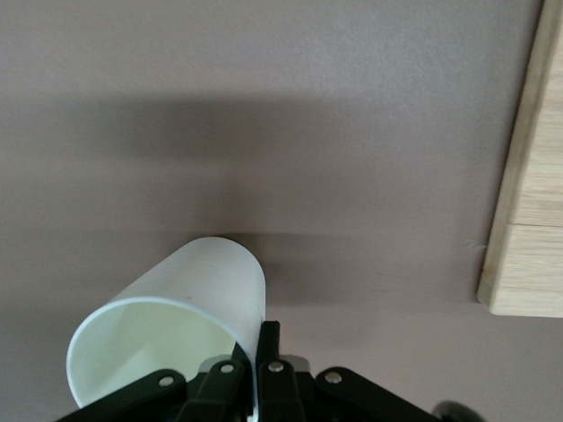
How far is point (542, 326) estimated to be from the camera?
0.682 feet

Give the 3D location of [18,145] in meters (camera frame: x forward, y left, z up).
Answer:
(0.182, 0.139, 0.034)

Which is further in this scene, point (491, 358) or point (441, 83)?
point (491, 358)

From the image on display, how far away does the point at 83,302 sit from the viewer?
21.1 cm

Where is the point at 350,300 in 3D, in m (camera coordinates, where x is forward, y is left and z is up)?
(0.206, -0.041, -0.053)

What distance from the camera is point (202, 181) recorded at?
0.608 feet

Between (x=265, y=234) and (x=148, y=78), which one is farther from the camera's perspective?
(x=265, y=234)

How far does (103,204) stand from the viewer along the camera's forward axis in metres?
0.191

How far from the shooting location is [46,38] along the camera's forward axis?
16.5cm

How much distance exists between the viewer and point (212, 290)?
13.9 centimetres

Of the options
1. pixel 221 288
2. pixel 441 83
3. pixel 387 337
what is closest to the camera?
pixel 221 288

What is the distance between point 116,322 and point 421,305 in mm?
167

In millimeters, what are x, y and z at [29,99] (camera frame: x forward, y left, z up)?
(174, 127, 57)

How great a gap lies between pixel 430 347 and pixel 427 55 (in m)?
0.169

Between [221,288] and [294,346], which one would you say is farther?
[294,346]

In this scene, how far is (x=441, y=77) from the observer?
0.166 meters

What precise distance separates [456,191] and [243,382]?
14.3cm

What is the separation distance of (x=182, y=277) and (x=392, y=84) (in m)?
0.132

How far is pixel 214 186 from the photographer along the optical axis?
0.186 meters

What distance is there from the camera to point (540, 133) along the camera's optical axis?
16.5 centimetres

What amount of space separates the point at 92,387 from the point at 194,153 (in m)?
0.116

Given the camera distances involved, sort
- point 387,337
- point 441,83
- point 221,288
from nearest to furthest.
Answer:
point 221,288 → point 441,83 → point 387,337

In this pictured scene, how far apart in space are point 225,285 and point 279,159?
0.231 ft
